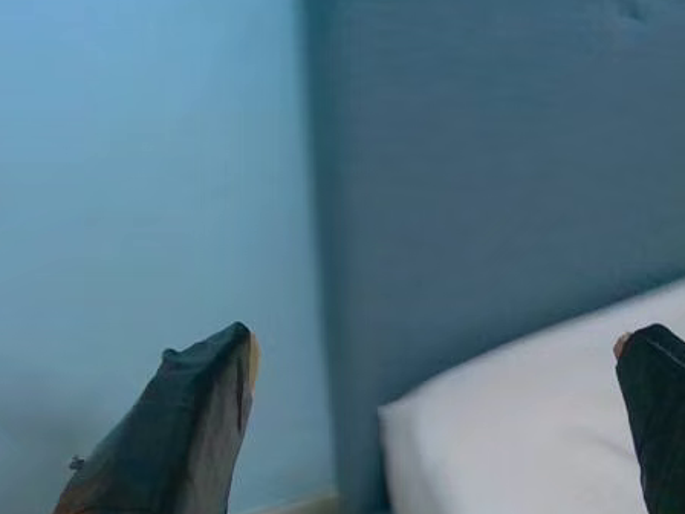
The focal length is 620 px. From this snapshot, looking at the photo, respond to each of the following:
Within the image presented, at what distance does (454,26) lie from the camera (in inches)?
14.90

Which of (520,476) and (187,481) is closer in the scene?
(187,481)

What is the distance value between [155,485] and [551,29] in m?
0.405

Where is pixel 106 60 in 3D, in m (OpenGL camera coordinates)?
(-0.154, 0.129, -0.419)

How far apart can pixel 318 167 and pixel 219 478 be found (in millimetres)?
392

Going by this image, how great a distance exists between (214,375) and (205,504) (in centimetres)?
1.6

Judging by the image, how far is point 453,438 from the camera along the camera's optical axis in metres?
0.486

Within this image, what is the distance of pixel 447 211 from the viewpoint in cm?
45.9

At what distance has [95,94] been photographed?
0.430 meters

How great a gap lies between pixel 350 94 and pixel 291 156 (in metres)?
0.118

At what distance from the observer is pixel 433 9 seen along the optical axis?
369mm

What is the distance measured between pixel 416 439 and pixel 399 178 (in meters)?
0.218

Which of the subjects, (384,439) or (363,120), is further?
(384,439)

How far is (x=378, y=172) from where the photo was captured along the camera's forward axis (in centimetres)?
42.7

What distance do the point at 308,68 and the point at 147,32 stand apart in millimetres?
106

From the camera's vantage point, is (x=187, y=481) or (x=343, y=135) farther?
(x=343, y=135)

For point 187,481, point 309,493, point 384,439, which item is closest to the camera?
point 187,481

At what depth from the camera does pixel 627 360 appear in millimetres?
102

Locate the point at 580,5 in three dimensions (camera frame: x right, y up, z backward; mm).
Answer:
(154, 162, -395)

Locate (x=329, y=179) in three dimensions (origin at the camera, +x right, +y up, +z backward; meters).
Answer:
(-0.009, 0.055, -0.448)

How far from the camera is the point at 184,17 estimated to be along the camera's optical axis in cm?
41.5

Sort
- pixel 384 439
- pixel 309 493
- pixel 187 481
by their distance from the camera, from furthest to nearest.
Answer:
pixel 309 493
pixel 384 439
pixel 187 481

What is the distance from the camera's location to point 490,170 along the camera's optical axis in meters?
0.448
